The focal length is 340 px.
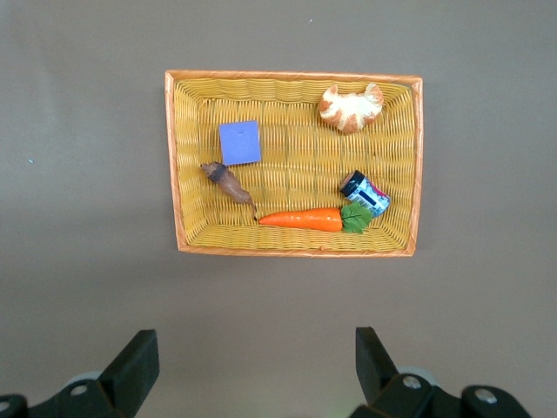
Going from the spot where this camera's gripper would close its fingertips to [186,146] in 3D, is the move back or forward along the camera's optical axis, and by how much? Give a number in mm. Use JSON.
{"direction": "forward", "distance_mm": 380}

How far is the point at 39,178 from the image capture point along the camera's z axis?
1.945 ft

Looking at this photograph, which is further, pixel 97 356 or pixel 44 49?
pixel 97 356

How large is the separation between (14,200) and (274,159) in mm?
473

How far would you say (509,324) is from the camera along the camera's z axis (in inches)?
25.28

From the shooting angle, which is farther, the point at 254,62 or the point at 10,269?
the point at 10,269

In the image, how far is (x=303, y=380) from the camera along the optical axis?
2.151ft

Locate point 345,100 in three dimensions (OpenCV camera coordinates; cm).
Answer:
(10.1, -16.9, 51.8)

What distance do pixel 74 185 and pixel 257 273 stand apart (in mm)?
362

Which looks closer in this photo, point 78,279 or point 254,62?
point 254,62

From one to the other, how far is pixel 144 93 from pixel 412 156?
460 millimetres

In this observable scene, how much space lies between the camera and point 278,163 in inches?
23.12

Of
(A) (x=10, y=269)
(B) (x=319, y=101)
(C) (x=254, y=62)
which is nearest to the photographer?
(B) (x=319, y=101)

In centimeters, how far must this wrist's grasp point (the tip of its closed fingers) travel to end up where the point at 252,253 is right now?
39.3

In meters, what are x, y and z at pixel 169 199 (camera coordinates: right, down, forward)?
(-0.198, -0.019, 0.600)

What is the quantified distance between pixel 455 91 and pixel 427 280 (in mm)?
342

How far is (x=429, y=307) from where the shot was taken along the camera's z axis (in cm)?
63.6

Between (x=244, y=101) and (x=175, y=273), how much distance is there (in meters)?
0.333

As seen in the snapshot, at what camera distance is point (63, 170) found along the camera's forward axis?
1.939 feet

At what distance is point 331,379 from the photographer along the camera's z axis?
65.6cm

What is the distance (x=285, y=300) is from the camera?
63.0 centimetres

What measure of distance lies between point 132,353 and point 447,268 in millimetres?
622

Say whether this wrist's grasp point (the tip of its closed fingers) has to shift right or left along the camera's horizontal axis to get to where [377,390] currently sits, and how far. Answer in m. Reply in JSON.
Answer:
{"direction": "right", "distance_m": 0.044}

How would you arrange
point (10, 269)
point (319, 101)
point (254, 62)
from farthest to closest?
1. point (10, 269)
2. point (254, 62)
3. point (319, 101)

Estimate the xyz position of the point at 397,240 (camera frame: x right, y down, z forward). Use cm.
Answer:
(20.0, 5.2, 57.7)

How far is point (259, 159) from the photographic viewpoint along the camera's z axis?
53.3 cm

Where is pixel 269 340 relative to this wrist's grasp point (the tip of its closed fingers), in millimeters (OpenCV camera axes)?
(-10, 188, 478)
